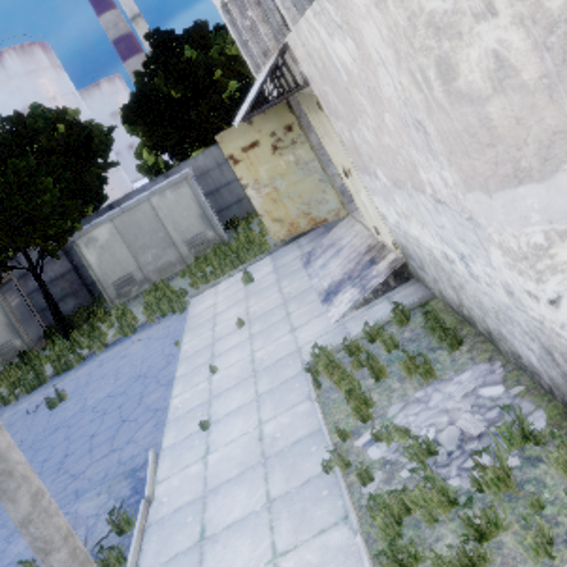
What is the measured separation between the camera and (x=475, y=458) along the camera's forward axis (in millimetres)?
6671

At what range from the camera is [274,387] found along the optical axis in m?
11.4

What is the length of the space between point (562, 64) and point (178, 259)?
20867 mm

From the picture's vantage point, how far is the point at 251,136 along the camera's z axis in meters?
17.5

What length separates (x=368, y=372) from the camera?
1013cm

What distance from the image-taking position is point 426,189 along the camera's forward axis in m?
7.34

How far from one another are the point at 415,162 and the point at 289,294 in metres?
8.63

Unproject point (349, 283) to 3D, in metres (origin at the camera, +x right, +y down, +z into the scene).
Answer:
(1.43, -0.10, 13.50)

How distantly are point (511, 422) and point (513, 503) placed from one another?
84 centimetres

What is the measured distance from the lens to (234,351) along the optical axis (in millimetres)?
14004

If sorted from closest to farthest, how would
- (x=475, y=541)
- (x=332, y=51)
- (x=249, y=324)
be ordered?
(x=475, y=541), (x=332, y=51), (x=249, y=324)

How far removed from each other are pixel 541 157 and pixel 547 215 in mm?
526

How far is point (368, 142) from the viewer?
903 centimetres

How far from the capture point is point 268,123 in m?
17.0

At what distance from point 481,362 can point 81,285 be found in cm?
2326

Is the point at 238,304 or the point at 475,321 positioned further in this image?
the point at 238,304

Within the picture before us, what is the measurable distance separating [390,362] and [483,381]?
1.90 m

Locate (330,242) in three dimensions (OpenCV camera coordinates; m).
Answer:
(1.30, -1.25, 16.86)

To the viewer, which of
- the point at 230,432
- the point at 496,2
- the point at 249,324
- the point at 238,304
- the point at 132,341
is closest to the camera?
the point at 496,2

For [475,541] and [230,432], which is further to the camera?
[230,432]

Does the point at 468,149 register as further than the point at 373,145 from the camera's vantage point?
No

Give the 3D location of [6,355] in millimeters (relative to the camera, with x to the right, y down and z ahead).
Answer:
(-11324, 2727, 25216)

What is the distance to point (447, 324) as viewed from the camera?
1011 cm
